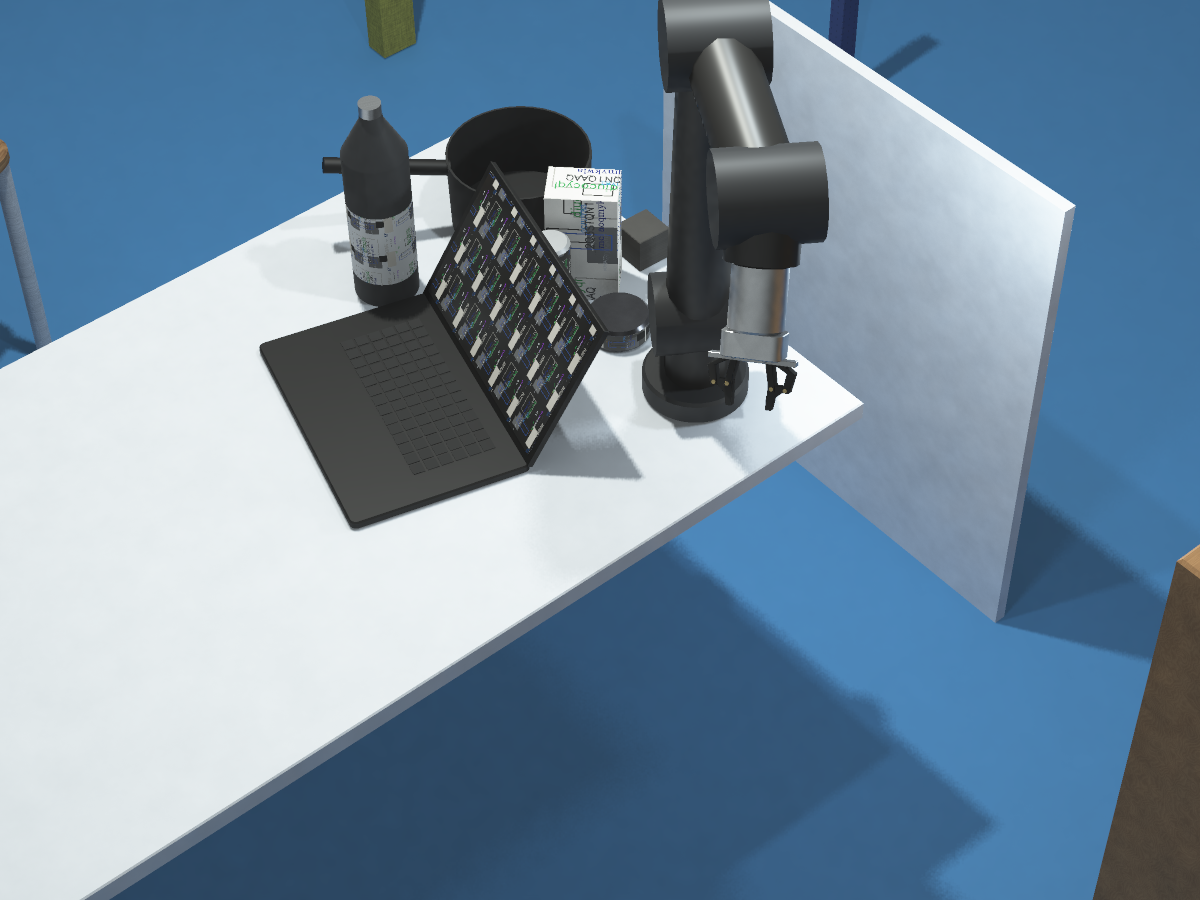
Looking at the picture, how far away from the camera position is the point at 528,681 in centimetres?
369.3

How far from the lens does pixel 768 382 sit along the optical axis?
2.55 metres

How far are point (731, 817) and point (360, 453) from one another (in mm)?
866

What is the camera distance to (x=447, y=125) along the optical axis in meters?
4.63

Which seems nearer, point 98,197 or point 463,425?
point 463,425

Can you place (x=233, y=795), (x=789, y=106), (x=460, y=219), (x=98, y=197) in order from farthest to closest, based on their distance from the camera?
(x=98, y=197)
(x=789, y=106)
(x=460, y=219)
(x=233, y=795)

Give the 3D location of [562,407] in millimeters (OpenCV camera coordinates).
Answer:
(-46, -52, 2978)

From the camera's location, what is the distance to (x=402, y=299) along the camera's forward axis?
3245 mm

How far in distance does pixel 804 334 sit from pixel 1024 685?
0.64 meters

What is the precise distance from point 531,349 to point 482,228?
206 millimetres

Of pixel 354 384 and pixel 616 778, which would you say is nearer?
pixel 354 384

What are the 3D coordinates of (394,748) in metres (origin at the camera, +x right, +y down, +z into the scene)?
(-0.307, 0.446, 3.608)

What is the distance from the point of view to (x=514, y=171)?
343.3 centimetres

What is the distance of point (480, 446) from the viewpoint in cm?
304.8

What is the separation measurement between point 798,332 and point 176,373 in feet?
3.57

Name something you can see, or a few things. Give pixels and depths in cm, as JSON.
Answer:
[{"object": "laptop", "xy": [444, 368], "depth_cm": 314.5}, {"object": "block", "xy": [644, 240], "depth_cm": 325.6}]

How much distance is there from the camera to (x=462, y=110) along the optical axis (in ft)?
15.29

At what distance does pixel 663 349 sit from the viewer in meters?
3.01
